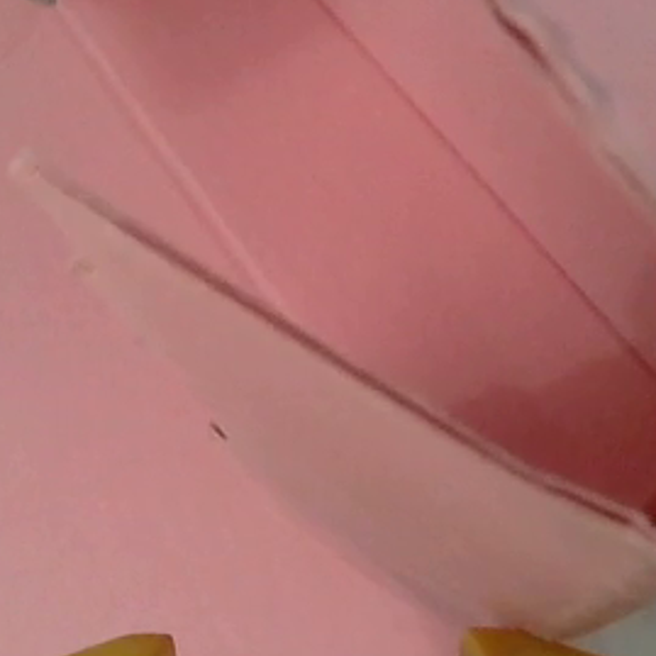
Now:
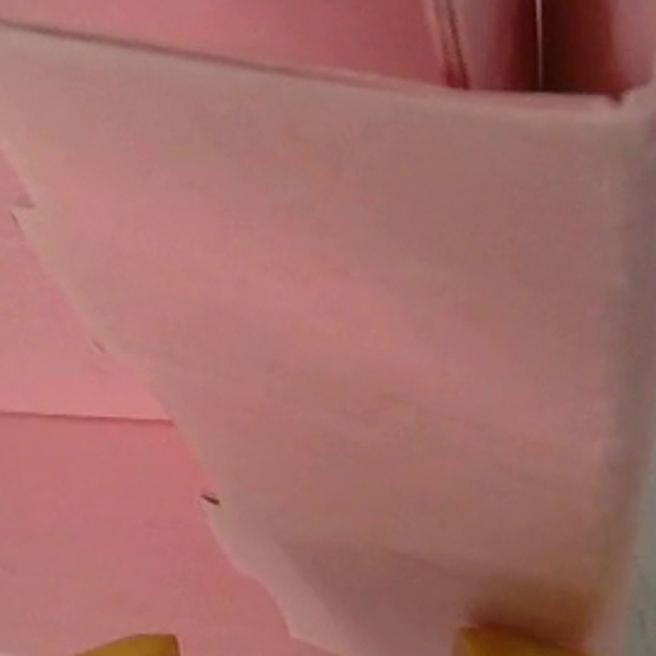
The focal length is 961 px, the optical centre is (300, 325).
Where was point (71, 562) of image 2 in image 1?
[423, 272]
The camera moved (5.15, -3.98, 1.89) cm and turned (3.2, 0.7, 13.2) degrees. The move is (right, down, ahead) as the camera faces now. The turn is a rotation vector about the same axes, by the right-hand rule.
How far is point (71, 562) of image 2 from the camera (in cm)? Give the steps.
Same point in image 1: (423, 272)
Lens distortion: small
Without the rotation = (423, 272) rotated by (-3.2, -0.7, -13.2) degrees = (402, 300)
Shift in x = 402 - 71 = 331 px
Pixels from centre = 402 - 300 = 102 px
Depth = (focal length × move right - pixels from centre × move ahead) / shift = (961 × 5.15 - 102 × 1.89) / 331 = (4949.15 - 192.78) / 331 = 4756.37 / 331 = 14.4 cm
